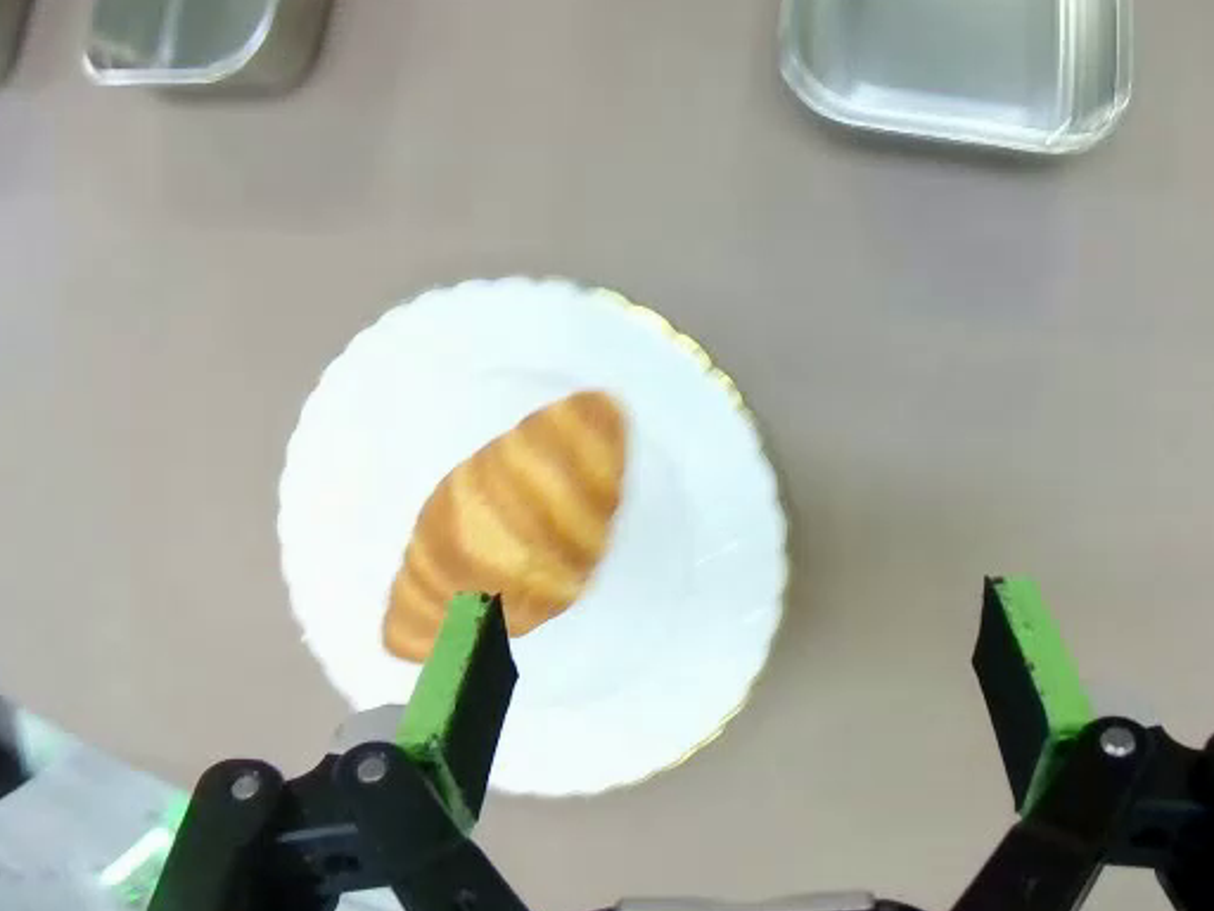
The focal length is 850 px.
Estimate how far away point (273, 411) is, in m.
0.37
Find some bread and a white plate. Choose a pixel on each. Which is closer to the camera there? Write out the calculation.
Bread: pixel (518, 518), depth: about 30.6 cm
White plate: pixel (648, 663), depth: about 33.8 cm
Depths: 30.6 < 33.8
Closer to the camera: bread
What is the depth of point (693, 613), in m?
0.33
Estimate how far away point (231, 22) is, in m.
0.37
